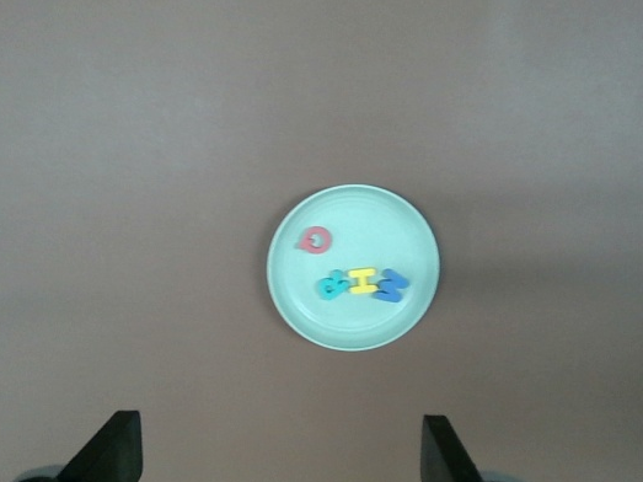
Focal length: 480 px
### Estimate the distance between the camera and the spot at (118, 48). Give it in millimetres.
530 millimeters

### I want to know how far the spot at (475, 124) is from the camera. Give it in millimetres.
559 millimeters

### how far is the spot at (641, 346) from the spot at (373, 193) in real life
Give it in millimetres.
407 millimeters

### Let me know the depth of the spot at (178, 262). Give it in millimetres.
574 millimeters

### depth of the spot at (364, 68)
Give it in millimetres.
544 millimeters

